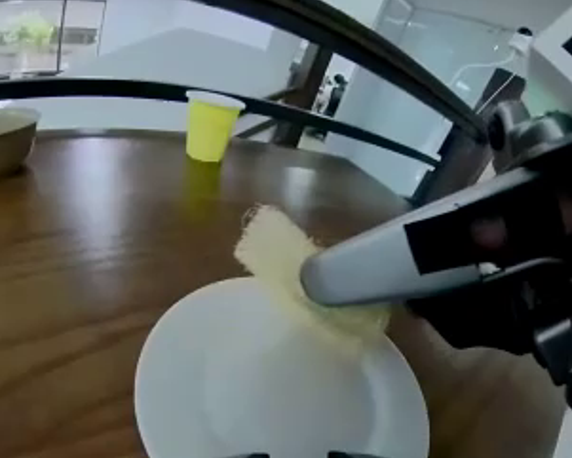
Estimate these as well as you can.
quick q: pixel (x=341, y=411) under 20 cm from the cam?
yes
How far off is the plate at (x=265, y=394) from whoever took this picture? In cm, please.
Estimated at 12.7 cm.
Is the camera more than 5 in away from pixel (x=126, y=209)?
yes
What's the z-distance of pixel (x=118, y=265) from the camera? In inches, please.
The camera is 7.1 in from pixel (x=118, y=265).
